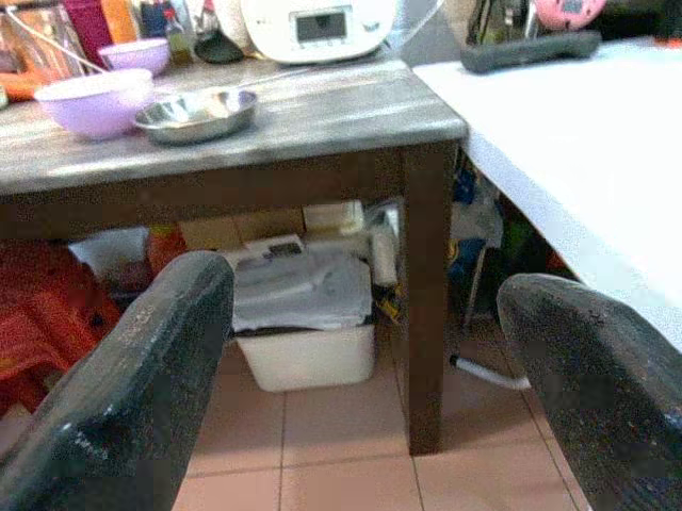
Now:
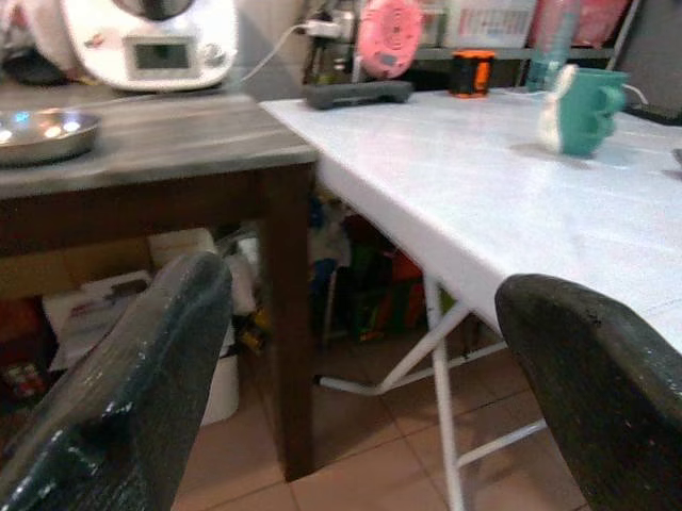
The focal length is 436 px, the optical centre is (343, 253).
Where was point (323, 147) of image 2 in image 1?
[474, 120]
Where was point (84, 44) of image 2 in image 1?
[256, 21]
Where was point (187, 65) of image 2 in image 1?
[344, 34]
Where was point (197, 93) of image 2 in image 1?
[353, 62]
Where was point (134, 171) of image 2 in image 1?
[281, 148]
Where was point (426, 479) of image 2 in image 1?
[566, 493]
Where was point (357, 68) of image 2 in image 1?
[532, 20]
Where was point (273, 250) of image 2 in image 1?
[412, 229]
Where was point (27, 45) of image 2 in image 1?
[214, 27]
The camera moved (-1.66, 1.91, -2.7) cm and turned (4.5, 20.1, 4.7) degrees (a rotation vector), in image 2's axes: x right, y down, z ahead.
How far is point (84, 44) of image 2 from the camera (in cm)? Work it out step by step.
Match in image 1: (256, 21)
Lens distortion: small
With the camera's turn undone = (256, 21) rotated by (-4.5, -20.1, -4.7) degrees = (64, 47)
Shift in x = 64 - 84 = -20 px
Pixels from centre = 64 - 343 = -279 px
Depth = (focal length × move right - pixels from centre × move ahead) / shift = (436 × (-1.66) - (-279) × (-2.7)) / (-20) = (-723.76 - 753.3) / (-20) = -1477.06 / (-20) = 73.9 cm
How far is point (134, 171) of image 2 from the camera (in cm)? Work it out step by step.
Match in image 1: (281, 148)
Lens distortion: small
With the camera's turn undone = (281, 148) rotated by (-4.5, -20.1, -4.7) degrees = (104, 186)
Shift in x = 104 - 134 = -30 px
Pixels from centre = 104 - 343 = -239 px
Depth = (focal length × move right - pixels from centre × move ahead) / shift = (436 × (-1.66) - (-239) × (-2.7)) / (-30) = (-723.76 - 645.3) / (-30) = -1369.06 / (-30) = 45.6 cm
